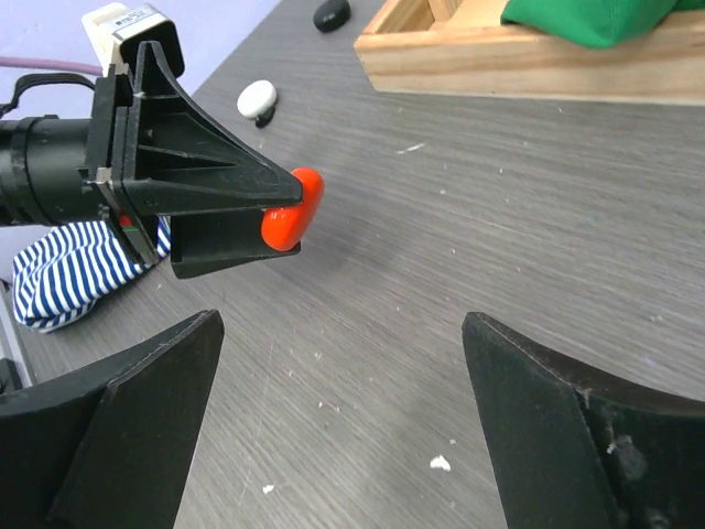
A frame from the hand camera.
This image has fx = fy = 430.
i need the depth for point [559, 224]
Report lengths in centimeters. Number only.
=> 26.0
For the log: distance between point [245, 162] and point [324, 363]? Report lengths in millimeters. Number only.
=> 139
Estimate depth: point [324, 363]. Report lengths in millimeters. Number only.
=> 285
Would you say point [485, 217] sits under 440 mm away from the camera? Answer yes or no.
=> yes
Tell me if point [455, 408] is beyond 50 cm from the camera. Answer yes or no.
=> no
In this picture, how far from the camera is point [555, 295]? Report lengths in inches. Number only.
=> 9.4
